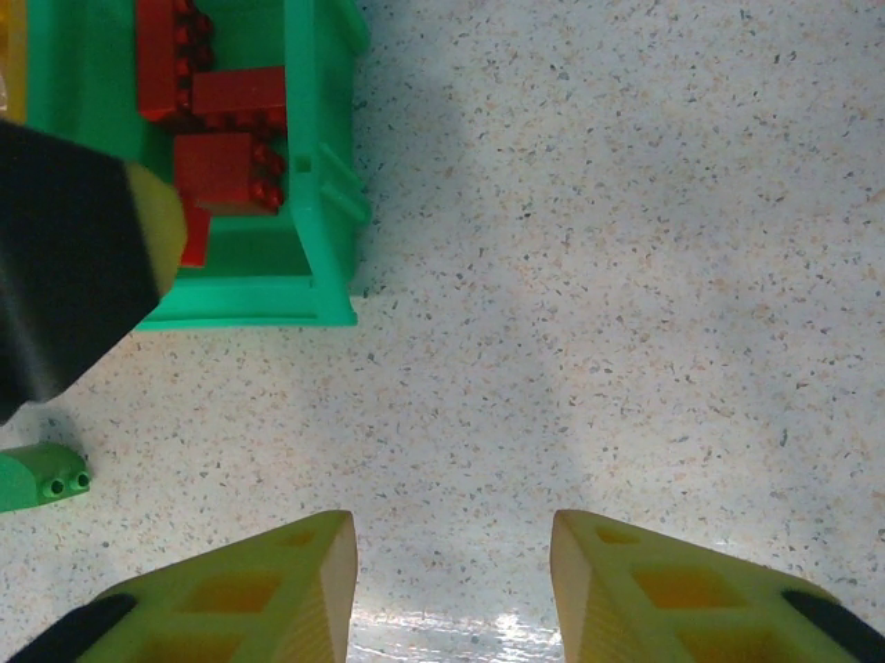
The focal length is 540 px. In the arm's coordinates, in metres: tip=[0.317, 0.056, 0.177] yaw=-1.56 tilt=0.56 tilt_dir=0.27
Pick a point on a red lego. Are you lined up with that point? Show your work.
Red lego: pixel (228, 171)
Going straight down, the gripper lands at: (506, 436)
Offset right in the picture ≈ -0.122 m
Offset up in the picture ≈ 0.122 m
Picture right, in the arm's axes = (cos(yaw), sin(yaw)) = (cos(-1.56), sin(-1.56)) = (0.011, -1.000)
Picture up, in the arm's axes = (-sin(yaw), cos(yaw)) = (1.000, 0.011)
Move = offset right · picture right + offset up · picture up = -0.122 · (0.011, -1.000) + 0.122 · (1.000, 0.011) = (0.121, 0.123) m
Goal = tip + move = (0.317, 0.056) + (0.121, 0.123) = (0.438, 0.179) m
Distance to move = √(0.121² + 0.123²) = 0.173 m
Lined up (within 0.02 m)? 0.173 ≥ 0.02, so no
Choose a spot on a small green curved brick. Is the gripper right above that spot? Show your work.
Small green curved brick: pixel (44, 473)
Going straight down, the gripper lands at: (506, 436)
Offset right in the picture ≈ -0.230 m
Offset up in the picture ≈ -0.020 m
Picture right, in the arm's axes = (cos(yaw), sin(yaw)) = (cos(-1.56), sin(-1.56)) = (0.011, -1.000)
Picture up, in the arm's axes = (-sin(yaw), cos(yaw)) = (1.000, 0.011)
Move = offset right · picture right + offset up · picture up = -0.230 · (0.011, -1.000) + (-0.020) · (1.000, 0.011) = (-0.023, 0.230) m
Goal = tip + move = (0.317, 0.056) + (-0.023, 0.230) = (0.294, 0.286) m
Distance to move = √((-0.023)² + 0.230²) = 0.231 m
Lined up (within 0.02 m)? 0.231 ≥ 0.02, so no
